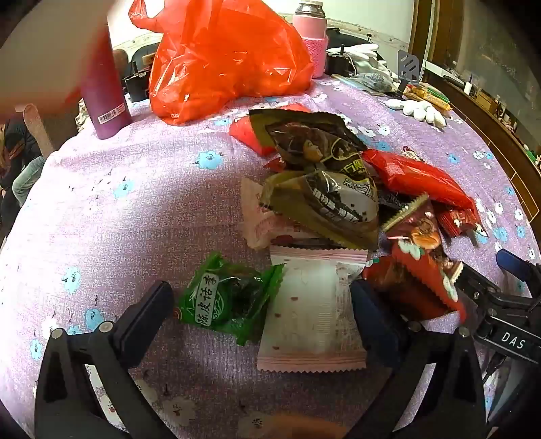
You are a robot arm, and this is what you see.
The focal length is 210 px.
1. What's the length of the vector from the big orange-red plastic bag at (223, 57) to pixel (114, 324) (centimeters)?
28.0 cm
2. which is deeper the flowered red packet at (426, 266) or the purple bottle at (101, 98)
The purple bottle
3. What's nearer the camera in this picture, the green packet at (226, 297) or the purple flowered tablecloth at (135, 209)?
The green packet
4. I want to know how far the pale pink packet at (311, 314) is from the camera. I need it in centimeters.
9.4 cm
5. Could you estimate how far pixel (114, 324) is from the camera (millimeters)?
62 mm
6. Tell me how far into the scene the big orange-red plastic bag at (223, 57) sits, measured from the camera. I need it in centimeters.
19.7 cm
